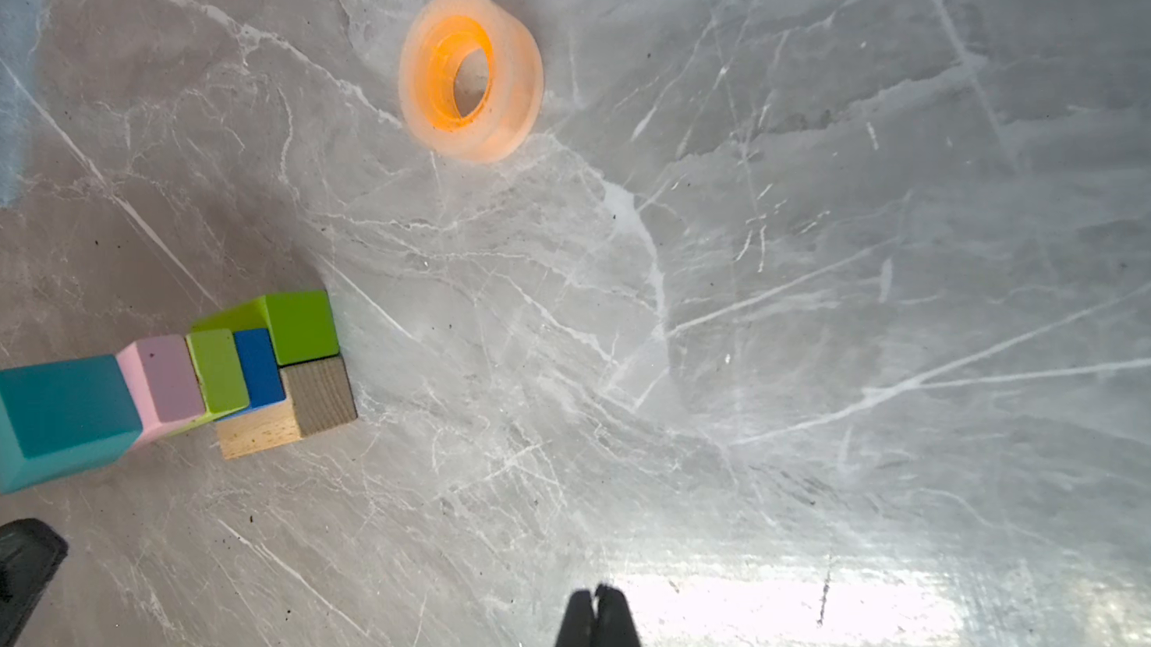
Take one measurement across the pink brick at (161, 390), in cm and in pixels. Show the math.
Real span ≈ 3.2 cm
Endpoints: (152, 338), (169, 433)
Apparent span = √((169 − 152)² + (433 − 338)²) = 97 px
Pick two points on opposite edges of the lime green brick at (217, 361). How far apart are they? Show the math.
Real span ≈ 3.1 cm
Endpoints: (215, 329), (221, 416)
Apparent span = √((221 − 215)² + (416 − 329)²) = 87 px
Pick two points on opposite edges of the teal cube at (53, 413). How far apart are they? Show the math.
Real span ≈ 3.5 cm
Endpoints: (39, 365), (71, 473)
Apparent span = √((71 − 39)² + (473 − 365)²) = 113 px
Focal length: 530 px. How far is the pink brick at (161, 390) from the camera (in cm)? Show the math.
Depth = focal length × real span / apparent span = 530 × 3.2 / 97 = 17.5 cm
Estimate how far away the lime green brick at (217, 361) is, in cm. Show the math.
Depth = focal length × real span / apparent span = 530 × 3.1 / 87 = 18.9 cm
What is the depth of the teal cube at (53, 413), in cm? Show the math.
Depth = focal length × real span / apparent span = 530 × 3.5 / 113 = 16.4 cm
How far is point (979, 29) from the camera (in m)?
0.132
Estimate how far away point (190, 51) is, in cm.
27.6
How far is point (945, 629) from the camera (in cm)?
14.8
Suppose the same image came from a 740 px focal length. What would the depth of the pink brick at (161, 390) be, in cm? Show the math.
Depth = focal length × real span / apparent span = 740 × 3.2 / 97 = 24.4 cm
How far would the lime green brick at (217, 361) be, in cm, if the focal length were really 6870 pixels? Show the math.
Depth = focal length × real span / apparent span = 6870 × 3.1 / 87 = 244.8 cm
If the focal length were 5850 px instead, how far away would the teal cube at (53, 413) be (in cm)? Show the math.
Depth = focal length × real span / apparent span = 5850 × 3.5 / 113 = 181.2 cm
